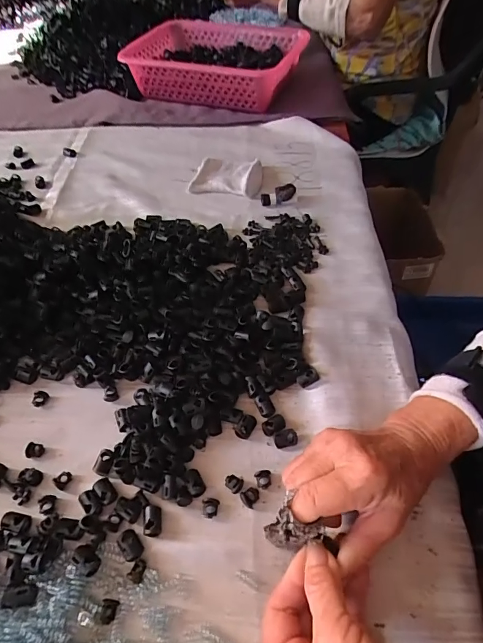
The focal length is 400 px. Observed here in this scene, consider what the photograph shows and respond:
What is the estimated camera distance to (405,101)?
2.083 ft

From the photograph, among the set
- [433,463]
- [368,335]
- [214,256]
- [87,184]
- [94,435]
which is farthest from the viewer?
[87,184]

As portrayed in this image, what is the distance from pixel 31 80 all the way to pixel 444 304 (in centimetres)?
88.0

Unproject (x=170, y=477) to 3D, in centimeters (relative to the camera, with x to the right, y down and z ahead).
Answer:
(-5.5, 12.1, 30.9)

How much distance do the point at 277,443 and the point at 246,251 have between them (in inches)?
8.87

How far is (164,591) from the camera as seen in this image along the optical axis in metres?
0.27

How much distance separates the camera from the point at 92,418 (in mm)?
359

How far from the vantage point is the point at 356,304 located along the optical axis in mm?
407

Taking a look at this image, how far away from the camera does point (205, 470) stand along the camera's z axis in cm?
32.8

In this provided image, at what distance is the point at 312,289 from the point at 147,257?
185 mm

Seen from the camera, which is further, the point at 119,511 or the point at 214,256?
the point at 214,256

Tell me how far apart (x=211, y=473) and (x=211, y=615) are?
9.3 cm

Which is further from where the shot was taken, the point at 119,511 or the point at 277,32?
the point at 277,32

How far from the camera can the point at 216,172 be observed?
0.55m

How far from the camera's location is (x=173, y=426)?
33.3 cm

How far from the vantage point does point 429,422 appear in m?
0.29

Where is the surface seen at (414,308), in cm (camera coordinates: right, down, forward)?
(28.5, -2.1, 66.1)

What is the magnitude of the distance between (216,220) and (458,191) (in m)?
0.97

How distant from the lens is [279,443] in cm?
33.3

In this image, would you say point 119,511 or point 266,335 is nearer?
point 119,511

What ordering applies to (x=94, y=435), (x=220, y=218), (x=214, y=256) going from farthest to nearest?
(x=220, y=218) > (x=214, y=256) > (x=94, y=435)

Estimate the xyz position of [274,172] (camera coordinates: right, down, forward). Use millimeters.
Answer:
(44, -199, 537)

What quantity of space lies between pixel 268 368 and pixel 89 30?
2.732 feet
